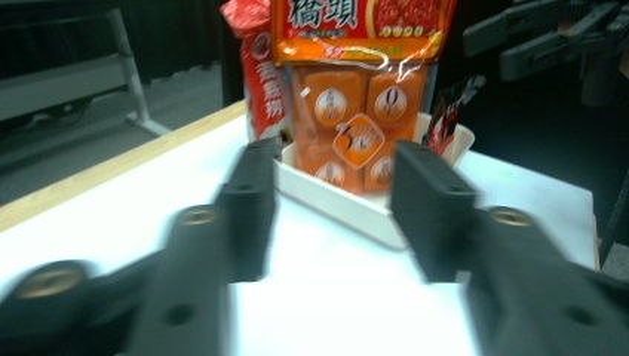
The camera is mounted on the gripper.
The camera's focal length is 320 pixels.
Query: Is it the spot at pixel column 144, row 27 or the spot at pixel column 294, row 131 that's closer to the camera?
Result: spot at pixel column 294, row 131
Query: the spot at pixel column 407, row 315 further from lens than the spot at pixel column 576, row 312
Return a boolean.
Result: True
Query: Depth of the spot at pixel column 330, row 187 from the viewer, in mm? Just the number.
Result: 329
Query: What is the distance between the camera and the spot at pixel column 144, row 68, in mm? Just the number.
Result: 2169
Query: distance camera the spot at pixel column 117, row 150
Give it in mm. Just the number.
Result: 1601
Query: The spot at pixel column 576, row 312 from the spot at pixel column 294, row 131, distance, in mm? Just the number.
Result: 306
